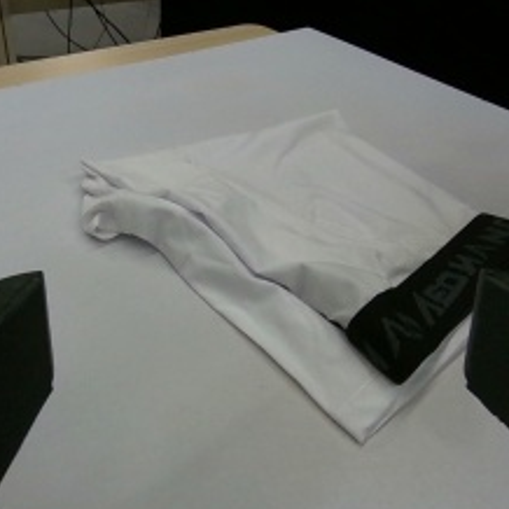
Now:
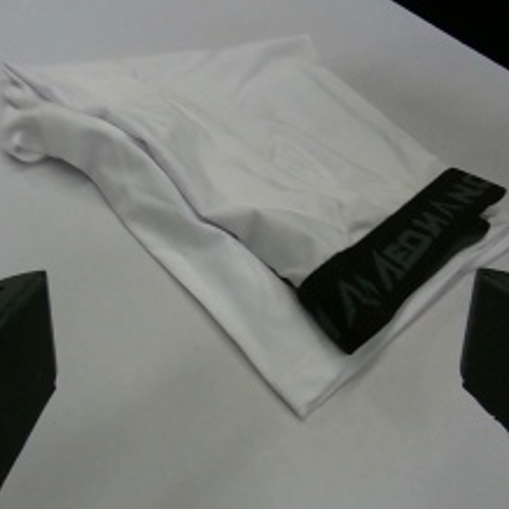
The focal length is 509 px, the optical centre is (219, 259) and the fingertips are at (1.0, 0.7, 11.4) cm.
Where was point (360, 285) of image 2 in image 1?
[401, 321]
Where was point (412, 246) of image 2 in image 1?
[449, 285]
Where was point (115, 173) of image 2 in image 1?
[179, 243]
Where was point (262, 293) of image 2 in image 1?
[315, 335]
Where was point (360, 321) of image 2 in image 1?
[405, 352]
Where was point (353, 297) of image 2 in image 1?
[396, 331]
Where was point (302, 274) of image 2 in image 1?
[348, 315]
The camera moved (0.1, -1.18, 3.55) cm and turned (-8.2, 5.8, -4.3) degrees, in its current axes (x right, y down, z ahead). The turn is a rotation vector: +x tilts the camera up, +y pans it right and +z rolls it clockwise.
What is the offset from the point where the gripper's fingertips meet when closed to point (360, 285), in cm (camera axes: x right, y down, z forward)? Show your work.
In image 1: (401, 321)
Lens distortion: small
Corrected for the turn = (401, 321) rotated by (8.2, -5.8, 4.3) degrees = (341, 258)
Disparity in y = 258 - 285 = -27 px
Pixels from centre = 258 - 259 = -1 px
Depth = (focal length × move down - pixels from centre × move ahead) / disparity = (509 × (-1.18) - (-1) × 3.55) / (-27) = (-600.62 - (-3.55)) / (-27) = -597.07 / (-27) = 22.1 cm
Right of the camera = (x - centre x) × depth / focal length = (360 - 219) × 22.1 / 509 = 6.1 cm
Down from the camera = (y - centre y) × depth / focal length = (285 - 259) × 22.1 / 509 = 1.1 cm
Offset = (right, down, depth) - fingertips = (6.1, 1.1, 22.1) - (1.0, 0.7, 11.4) = (5.1, 0.4, 10.7) cm
Between the fingers? no
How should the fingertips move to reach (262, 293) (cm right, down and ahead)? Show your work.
In image 1: (315, 335)
Lens distortion: small
Corrected for the turn = (315, 335) rotated by (8.2, -5.8, 4.3) degrees = (259, 266)
Disparity in y = 266 - 293 = -27 px
Pixels from centre = 266 - 259 = 7 px
Depth = (focal length × move down - pixels from centre × move ahead) / disparity = (509 × (-1.18) - 7 × 3.55) / (-27) = (-600.62 - 24.85) / (-27) = -625.47 / (-27) = 23.2 cm
Right of the camera = (x - centre x) × depth / focal length = (262 - 219) × 23.2 / 509 = 2.0 cm
Down from the camera = (y - centre y) × depth / focal length = (293 - 259) × 23.2 / 509 = 1.5 cm
Offset = (right, down, depth) - fingertips = (2.0, 1.5, 23.2) - (1.0, 0.7, 11.4) = (1.0, 0.8, 11.8) cm
Between the fingers? no
